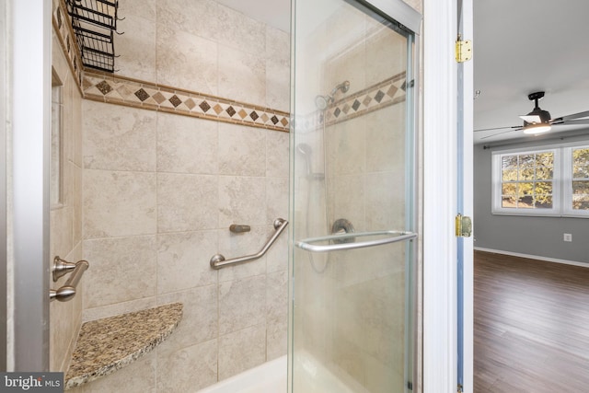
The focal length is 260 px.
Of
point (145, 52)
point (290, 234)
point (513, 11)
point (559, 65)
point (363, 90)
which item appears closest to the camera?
point (290, 234)

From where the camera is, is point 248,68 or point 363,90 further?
point 248,68

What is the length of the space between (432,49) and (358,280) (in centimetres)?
106

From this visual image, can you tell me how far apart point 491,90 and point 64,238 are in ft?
13.1

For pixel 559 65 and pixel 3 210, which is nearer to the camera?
pixel 3 210

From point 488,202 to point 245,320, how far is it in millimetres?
6083

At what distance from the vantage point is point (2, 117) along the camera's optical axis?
417 millimetres

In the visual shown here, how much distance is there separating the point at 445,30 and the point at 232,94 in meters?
1.18

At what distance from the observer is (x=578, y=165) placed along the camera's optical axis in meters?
4.56

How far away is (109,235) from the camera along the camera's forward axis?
1.30 m

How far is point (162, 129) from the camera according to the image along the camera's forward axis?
1437mm

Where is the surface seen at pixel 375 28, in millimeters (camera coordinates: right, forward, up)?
(351, 1118, 721)

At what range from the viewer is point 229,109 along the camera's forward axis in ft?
5.41

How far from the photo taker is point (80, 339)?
3.68 ft

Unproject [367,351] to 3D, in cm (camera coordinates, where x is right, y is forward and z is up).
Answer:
(32, 114, -68)

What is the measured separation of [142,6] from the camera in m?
1.38

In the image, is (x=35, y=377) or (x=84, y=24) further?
(x=84, y=24)

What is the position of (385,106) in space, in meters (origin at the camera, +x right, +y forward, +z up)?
(0.41, 1.17, 0.41)

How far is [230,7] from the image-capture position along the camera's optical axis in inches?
64.6

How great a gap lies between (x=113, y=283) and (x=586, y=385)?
294 centimetres

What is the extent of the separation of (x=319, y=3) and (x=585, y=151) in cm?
607

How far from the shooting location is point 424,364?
3.84 ft

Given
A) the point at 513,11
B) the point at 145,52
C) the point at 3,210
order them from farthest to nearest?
the point at 513,11
the point at 145,52
the point at 3,210
